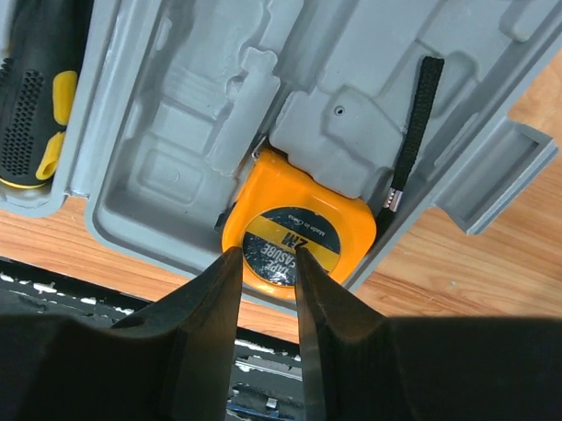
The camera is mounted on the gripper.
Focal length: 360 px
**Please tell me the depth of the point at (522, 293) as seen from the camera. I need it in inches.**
8.1

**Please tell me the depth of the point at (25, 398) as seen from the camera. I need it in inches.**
1.2

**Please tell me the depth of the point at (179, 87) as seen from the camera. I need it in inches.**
5.2

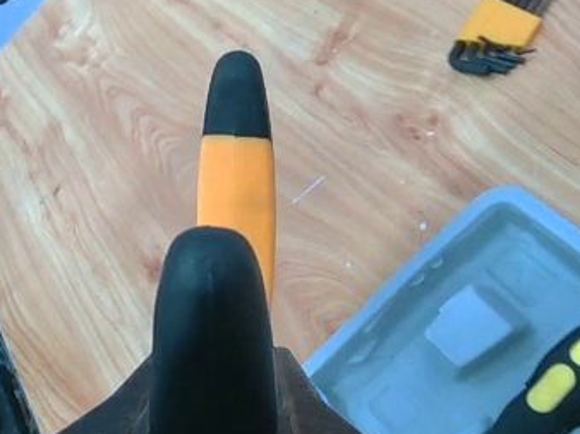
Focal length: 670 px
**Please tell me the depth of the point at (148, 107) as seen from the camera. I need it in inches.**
18.2

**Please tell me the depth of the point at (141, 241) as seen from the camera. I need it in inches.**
16.1

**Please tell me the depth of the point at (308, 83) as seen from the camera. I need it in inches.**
15.7

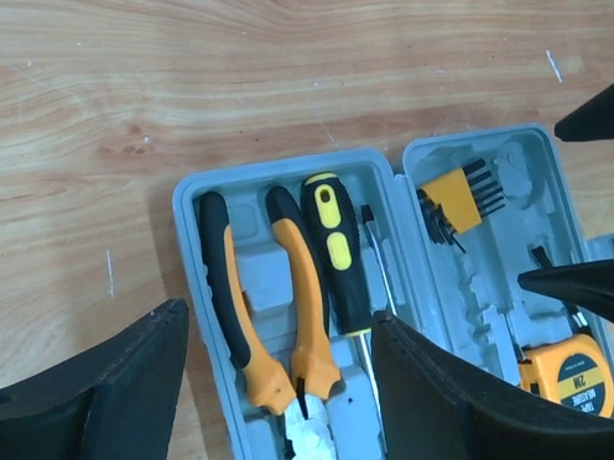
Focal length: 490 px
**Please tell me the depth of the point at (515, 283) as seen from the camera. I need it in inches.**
11.6

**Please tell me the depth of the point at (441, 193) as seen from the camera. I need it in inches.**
11.4

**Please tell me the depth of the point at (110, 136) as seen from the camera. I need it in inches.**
9.2

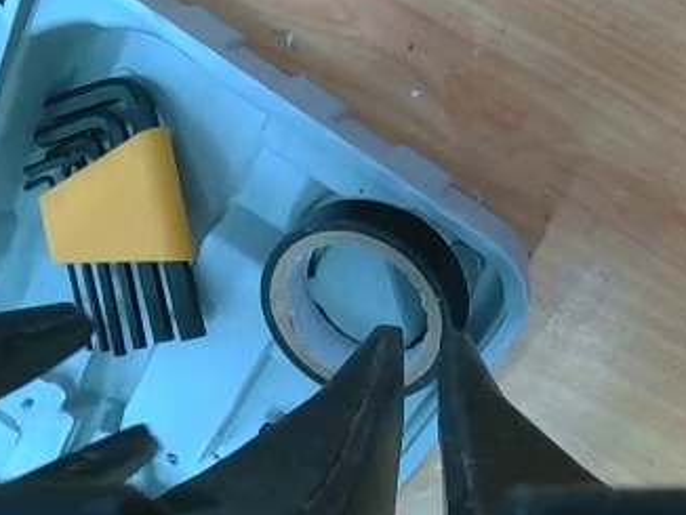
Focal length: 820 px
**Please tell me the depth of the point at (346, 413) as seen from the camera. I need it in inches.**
4.1

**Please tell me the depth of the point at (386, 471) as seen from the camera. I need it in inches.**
4.8

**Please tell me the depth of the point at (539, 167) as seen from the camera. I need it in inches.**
6.6

